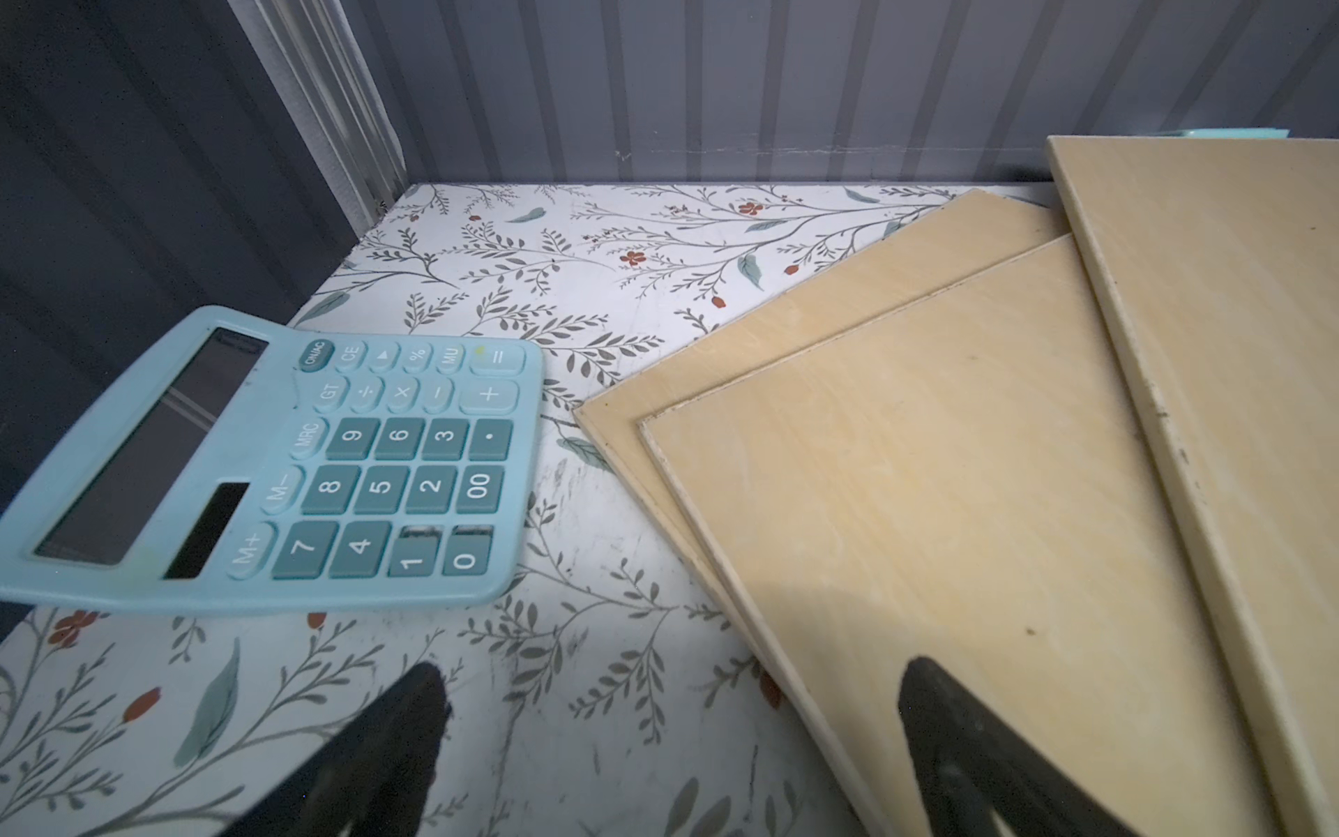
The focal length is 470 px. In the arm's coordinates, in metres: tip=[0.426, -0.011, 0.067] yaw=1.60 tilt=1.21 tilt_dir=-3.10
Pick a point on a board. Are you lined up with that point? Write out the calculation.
Board: at (913, 483)
Spot straight below the gripper: (675, 740)
Gap right in the image ≈ 0.078 m
Gap up in the image ≈ 0.060 m
Image right, in the arm's axes = (cos(yaw), sin(yaw)) = (cos(1.60), sin(1.60)) = (-0.029, 1.000)
Image up, in the arm's axes = (-sin(yaw), cos(yaw)) = (-1.000, -0.029)
Move = gap right · image right + gap up · image up = 0.078 · (-0.029, 1.000) + 0.060 · (-1.000, -0.029) = (-0.062, 0.076) m
New position = tip + move = (0.426, -0.011) + (-0.062, 0.076) = (0.364, 0.065) m
Length of the move = √((-0.062)² + 0.076²) = 0.098 m
Lined up (within 0.02 m)? 0.098 ≥ 0.02, so no
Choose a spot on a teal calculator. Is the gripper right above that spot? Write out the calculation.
Teal calculator: at (286, 469)
Spot straight below the gripper: (675, 740)
Gap right in the image ≈ -0.144 m
Gap up in the image ≈ 0.078 m
Image right, in the arm's axes = (cos(yaw), sin(yaw)) = (cos(1.60), sin(1.60)) = (-0.029, 1.000)
Image up, in the arm's axes = (-sin(yaw), cos(yaw)) = (-1.000, -0.029)
Move = gap right · image right + gap up · image up = -0.144 · (-0.029, 1.000) + 0.078 · (-1.000, -0.029) = (-0.074, -0.146) m
New position = tip + move = (0.426, -0.011) + (-0.074, -0.146) = (0.352, -0.157) m
Length of the move = √((-0.074)² + (-0.146)²) = 0.164 m
Lined up (within 0.02 m)? 0.164 ≥ 0.02, so no
